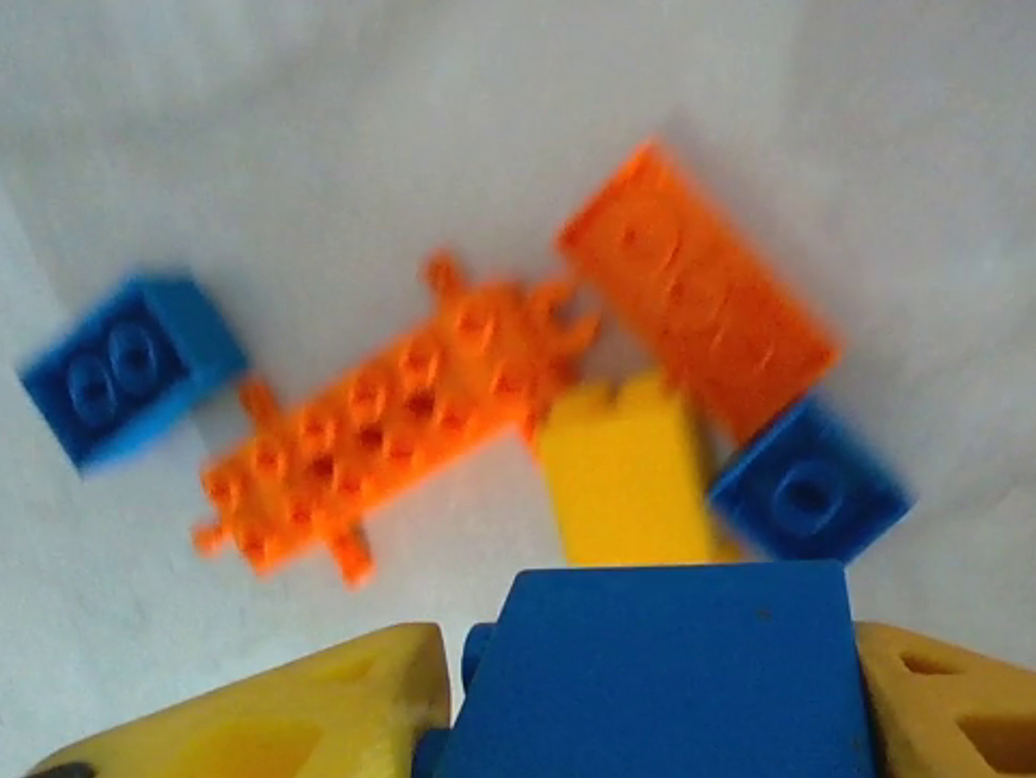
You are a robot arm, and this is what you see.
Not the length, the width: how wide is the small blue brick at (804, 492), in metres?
Maybe 0.033 m.

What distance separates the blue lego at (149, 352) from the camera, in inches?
8.4 in.

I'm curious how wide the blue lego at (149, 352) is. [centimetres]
About 3.4 cm.

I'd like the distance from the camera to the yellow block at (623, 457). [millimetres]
Close to 178 mm.

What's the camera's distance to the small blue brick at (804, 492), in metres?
Depth: 0.183 m.

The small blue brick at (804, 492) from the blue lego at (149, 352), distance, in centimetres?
Roughly 16.5 cm.

